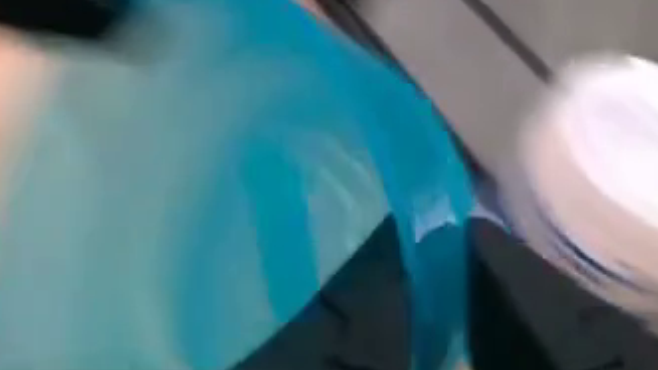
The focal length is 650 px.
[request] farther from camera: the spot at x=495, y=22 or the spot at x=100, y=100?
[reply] The spot at x=495, y=22
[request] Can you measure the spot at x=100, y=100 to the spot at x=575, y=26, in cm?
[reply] 239 centimeters
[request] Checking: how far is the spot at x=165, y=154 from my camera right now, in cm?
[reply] 18 centimeters
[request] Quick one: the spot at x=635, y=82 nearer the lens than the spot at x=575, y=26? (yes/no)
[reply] Yes
